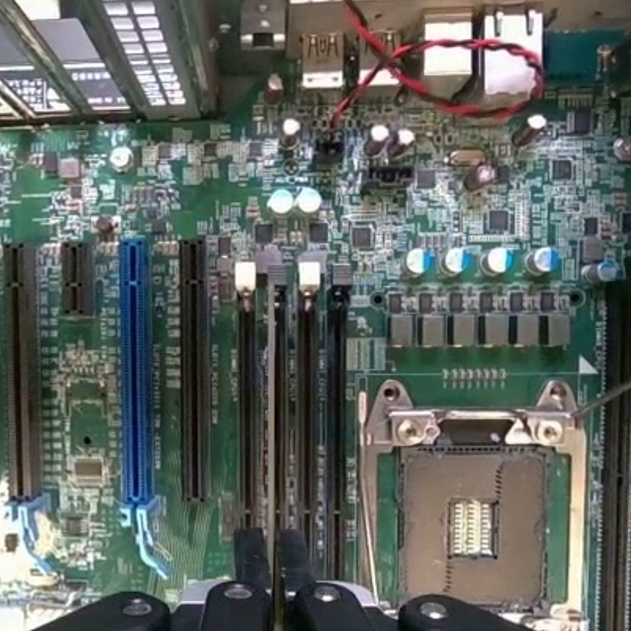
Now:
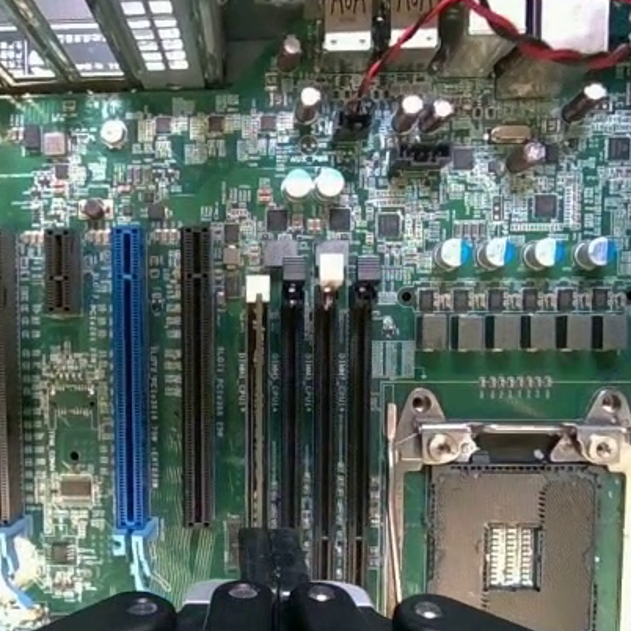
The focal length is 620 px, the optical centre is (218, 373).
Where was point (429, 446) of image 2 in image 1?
[398, 430]
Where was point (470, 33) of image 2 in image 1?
[425, 74]
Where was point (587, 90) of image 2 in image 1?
[530, 120]
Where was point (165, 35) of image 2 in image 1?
[164, 77]
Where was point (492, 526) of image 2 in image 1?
[454, 501]
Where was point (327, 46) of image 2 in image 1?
[304, 83]
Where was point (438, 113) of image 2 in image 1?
[402, 141]
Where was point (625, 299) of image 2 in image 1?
[569, 300]
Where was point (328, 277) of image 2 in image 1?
[307, 282]
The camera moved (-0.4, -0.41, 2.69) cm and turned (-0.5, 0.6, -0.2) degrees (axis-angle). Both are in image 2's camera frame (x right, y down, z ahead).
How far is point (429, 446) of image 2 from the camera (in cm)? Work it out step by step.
Match in image 1: (398, 430)
Lens distortion: small
With the camera's turn undone = (398, 430) rotated by (0.5, -0.6, 0.2) degrees = (391, 425)
Parallax in x = 391 - 429 = -38 px
Pixels from centre = 391 - 218 = 173 px
Depth = (focal length * move right - pixels from centre * move ahead) / parallax = (620 * (-0.4) - 173 * 2.69) / (-38) = (-248 - 465.37) / (-38) = -713.37 / (-38) = 18.8 cm
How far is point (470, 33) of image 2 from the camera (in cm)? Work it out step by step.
Match in image 1: (425, 74)
Lens distortion: small
With the camera's turn undone = (425, 74) rotated by (0.5, -0.6, 0.2) degrees = (420, 69)
Parallax in x = 420 - 470 = -50 px
Pixels from centre = 420 - 218 = 202 px
Depth = (focal length * move right - pixels from centre * move ahead) / parallax = (620 * (-0.4) - 202 * 2.69) / (-50) = (-248 - 543.38) / (-50) = -791.38 / (-50) = 15.8 cm
